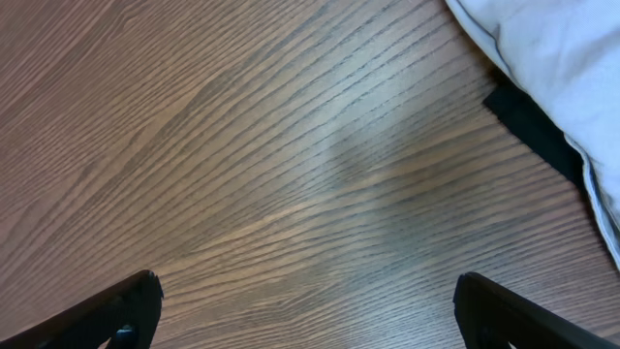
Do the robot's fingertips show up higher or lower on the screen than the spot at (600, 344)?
In the 2D image, the robot's fingertips appear higher than the spot at (600, 344).
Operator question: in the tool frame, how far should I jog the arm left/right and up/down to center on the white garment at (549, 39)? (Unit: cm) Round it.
Shift 12 centimeters to the right and 7 centimeters up.
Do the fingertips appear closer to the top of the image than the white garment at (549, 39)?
Nope.
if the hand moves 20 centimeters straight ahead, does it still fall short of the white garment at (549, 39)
nope
